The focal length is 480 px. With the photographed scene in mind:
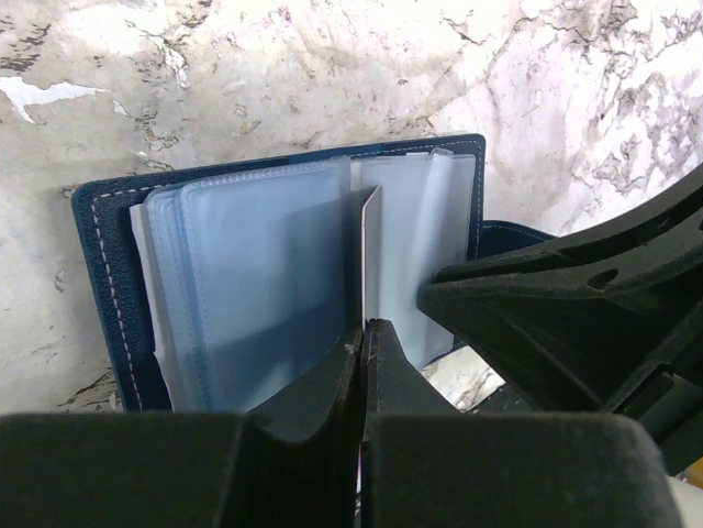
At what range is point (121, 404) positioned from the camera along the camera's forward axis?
13.6 cm

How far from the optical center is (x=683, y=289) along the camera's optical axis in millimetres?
120

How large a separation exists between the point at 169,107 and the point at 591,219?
27.4 cm

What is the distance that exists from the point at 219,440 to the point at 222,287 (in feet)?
0.335

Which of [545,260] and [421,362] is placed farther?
[421,362]

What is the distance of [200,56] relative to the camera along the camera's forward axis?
0.130 m

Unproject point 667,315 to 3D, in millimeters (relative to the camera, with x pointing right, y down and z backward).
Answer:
(89, 14, -126)

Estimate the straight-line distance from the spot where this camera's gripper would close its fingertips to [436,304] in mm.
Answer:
50

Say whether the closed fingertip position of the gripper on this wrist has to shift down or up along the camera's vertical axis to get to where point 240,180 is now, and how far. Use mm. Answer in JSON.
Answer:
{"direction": "up", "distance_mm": 43}

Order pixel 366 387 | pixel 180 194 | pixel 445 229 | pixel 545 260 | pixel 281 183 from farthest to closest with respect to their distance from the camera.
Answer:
pixel 445 229
pixel 545 260
pixel 281 183
pixel 180 194
pixel 366 387

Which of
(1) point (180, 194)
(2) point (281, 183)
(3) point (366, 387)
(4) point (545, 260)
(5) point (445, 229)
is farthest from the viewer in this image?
(5) point (445, 229)

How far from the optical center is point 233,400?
145mm

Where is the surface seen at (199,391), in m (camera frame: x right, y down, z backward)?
(-0.042, 0.036, -0.136)

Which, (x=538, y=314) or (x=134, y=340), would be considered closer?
(x=134, y=340)

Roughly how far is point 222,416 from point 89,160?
4.22 inches

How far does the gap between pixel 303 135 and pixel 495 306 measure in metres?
0.090

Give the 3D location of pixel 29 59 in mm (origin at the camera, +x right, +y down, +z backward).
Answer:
(-69, -44, -108)

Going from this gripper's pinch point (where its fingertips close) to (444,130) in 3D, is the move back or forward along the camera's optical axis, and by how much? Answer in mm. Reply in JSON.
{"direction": "forward", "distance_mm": 47}

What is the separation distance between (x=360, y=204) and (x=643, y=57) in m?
0.261

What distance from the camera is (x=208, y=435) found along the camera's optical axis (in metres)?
0.034

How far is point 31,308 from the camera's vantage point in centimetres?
12.0

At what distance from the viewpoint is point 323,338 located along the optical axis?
164mm

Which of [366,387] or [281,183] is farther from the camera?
[281,183]

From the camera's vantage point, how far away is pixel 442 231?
19.6cm

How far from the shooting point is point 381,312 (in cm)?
18.6

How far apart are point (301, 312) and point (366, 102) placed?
0.076 meters

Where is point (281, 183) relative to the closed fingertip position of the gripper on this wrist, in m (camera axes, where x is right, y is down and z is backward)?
(-0.025, -0.044, 0.009)
